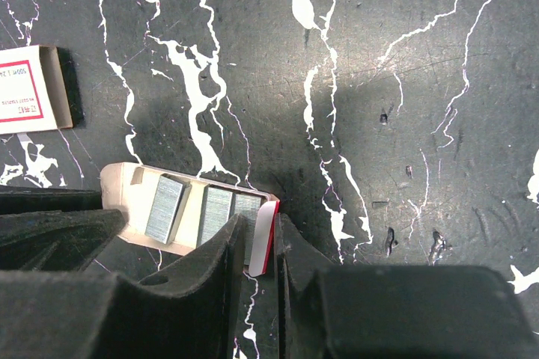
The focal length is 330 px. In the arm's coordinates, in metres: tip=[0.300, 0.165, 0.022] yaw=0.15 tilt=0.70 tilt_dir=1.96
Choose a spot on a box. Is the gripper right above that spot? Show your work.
Box: at (11, 87)
Going straight down, the gripper lands at: (259, 219)
Gap right in the picture ≈ -0.120 m
Gap up in the picture ≈ 0.062 m
Picture right, in the arm's axes = (cos(yaw), sin(yaw)) = (cos(0.15), sin(0.15)) = (0.989, 0.149)
Picture up, in the arm's axes = (-sin(yaw), cos(yaw)) = (-0.149, 0.989)
Move = gap right × picture right + gap up × picture up = -0.120 × (0.989, 0.149) + 0.062 × (-0.149, 0.989) = (-0.128, 0.043) m
Goal = tip + move = (0.300, 0.165) + (-0.128, 0.043) = (0.172, 0.208) m
Distance to move = √((-0.128)² + 0.043²) = 0.135 m
Lined up (within 0.02 m)? 0.135 ≥ 0.02, so no
